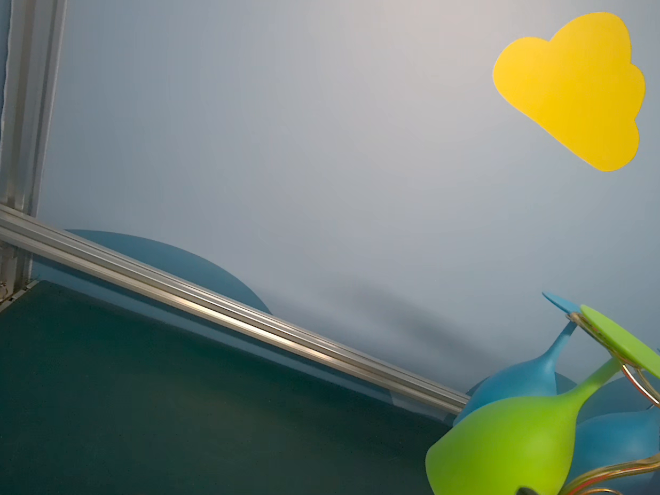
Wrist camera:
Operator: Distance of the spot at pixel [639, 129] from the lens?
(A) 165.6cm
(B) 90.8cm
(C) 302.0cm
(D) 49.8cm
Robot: (D)
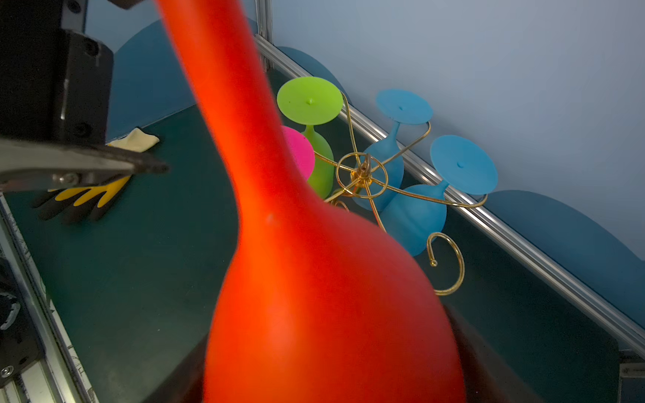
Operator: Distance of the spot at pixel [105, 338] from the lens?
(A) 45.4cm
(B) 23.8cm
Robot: (A)
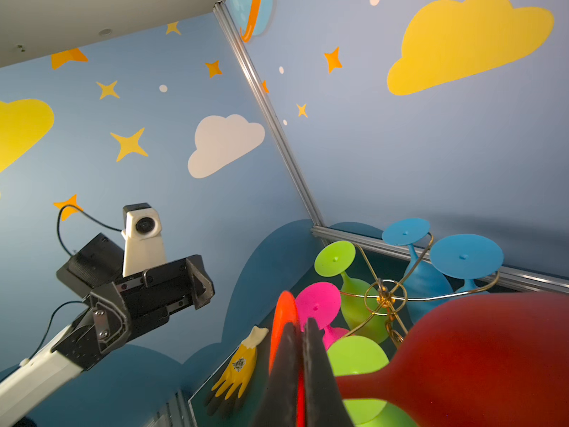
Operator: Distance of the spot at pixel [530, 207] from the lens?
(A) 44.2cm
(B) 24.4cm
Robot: (A)
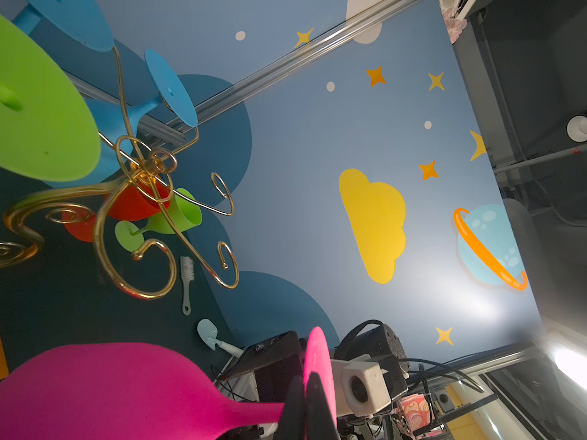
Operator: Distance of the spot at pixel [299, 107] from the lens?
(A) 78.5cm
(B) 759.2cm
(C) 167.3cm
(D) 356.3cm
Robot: (A)
